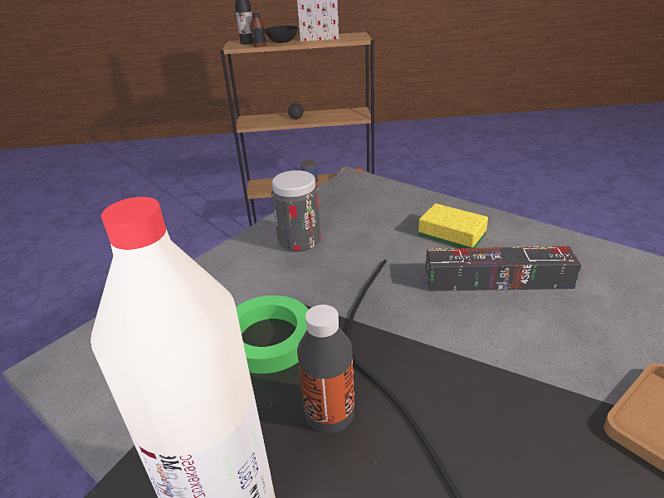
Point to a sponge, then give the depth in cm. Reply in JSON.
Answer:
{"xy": [452, 227], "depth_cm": 76.1}

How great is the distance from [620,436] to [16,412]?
1861 millimetres

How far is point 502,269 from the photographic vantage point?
2.167 ft

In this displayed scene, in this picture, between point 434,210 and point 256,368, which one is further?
point 434,210

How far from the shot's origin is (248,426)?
1.139 ft

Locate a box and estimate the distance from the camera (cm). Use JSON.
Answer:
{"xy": [501, 268], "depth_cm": 66.0}

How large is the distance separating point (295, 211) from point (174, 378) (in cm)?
47.7

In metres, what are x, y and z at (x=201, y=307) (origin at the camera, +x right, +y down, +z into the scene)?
(-0.076, 0.034, 0.287)

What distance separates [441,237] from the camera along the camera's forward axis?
781 mm

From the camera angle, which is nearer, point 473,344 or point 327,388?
point 327,388

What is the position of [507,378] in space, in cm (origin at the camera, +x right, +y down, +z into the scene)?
(19.6, 14.4, 55.2)

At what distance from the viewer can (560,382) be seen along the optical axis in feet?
1.78

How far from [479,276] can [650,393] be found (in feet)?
0.76

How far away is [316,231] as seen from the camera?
0.78m

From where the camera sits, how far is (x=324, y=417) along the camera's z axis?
1.611 ft

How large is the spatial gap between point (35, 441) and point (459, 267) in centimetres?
157.4

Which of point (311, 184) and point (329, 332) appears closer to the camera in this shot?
point (329, 332)

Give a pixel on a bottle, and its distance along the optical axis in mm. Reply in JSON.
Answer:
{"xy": [177, 363], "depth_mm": 277}

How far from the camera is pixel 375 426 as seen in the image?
1.669 ft

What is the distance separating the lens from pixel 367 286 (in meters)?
0.69
